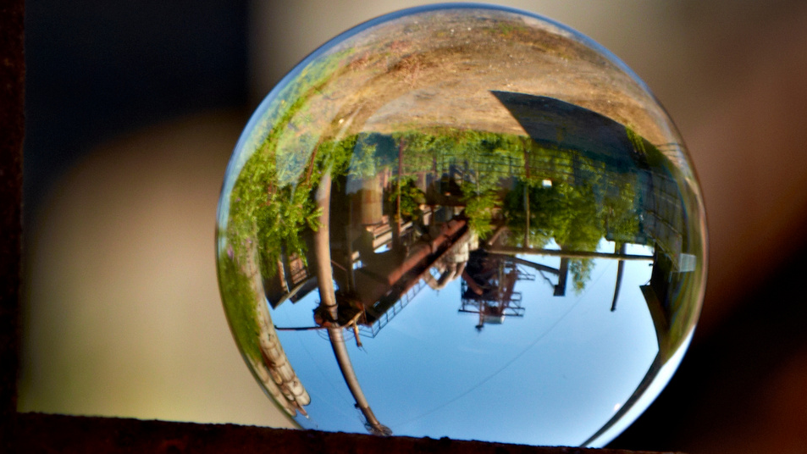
Question: Is the width of the crystal ball at (x=461, y=235) above 0.054 m?
Answer: Yep

Question: Estimate the camera's range to the crystal ball at (x=461, y=235). (in m) Round it. Number only.
Answer: 0.17

